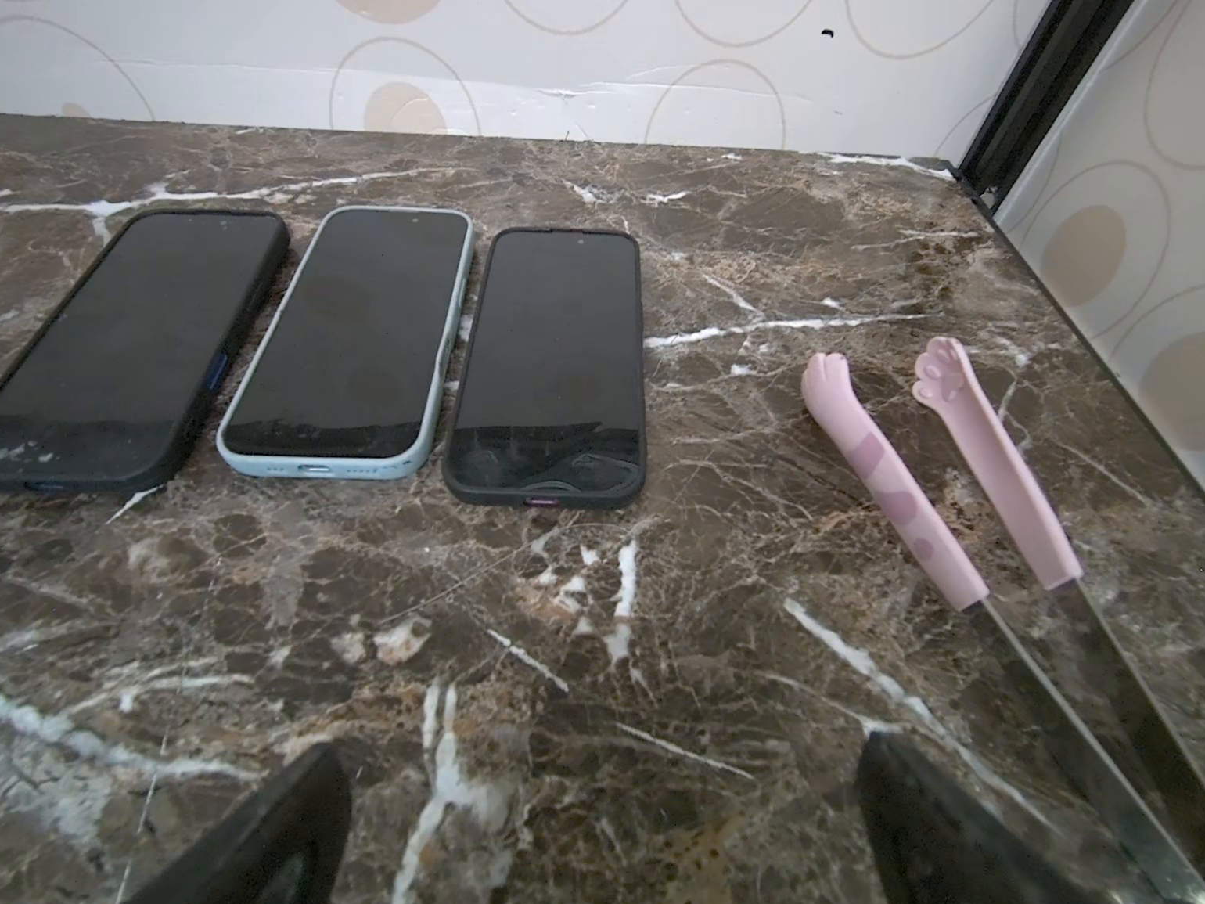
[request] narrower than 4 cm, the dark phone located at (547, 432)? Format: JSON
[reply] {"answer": false}
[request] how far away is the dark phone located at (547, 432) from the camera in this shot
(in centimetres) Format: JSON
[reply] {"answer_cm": 20.1}
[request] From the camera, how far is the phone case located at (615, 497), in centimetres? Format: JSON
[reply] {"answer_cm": 18.7}
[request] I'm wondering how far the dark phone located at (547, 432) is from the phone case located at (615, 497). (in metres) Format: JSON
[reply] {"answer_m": 0.037}
